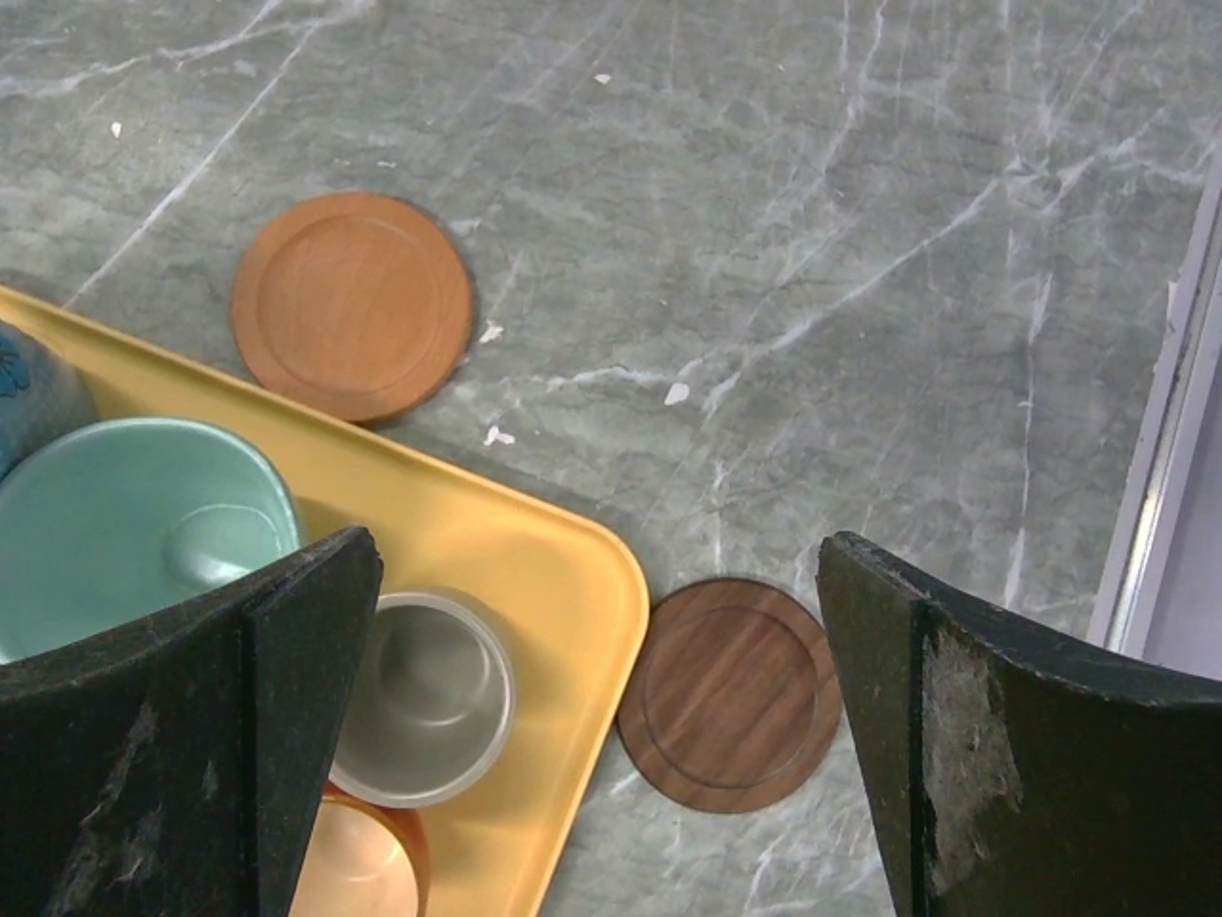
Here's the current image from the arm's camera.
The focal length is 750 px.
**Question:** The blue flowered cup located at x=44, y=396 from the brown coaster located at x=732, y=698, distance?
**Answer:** approximately 10.2 inches

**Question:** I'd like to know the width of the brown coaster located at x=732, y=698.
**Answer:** approximately 3.2 inches

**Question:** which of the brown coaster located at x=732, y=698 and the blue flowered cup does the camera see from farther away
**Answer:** the brown coaster

